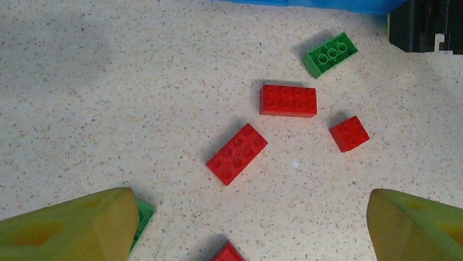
If this image were displayed mirrored, would the green brick @ (335,51) show up on the right or left half?
[1] right
[2] left
2
If I nudge the green brick @ (335,51) horizontally to decrease its separation from the gripper, does it move right or left?
[1] left
[2] right
1
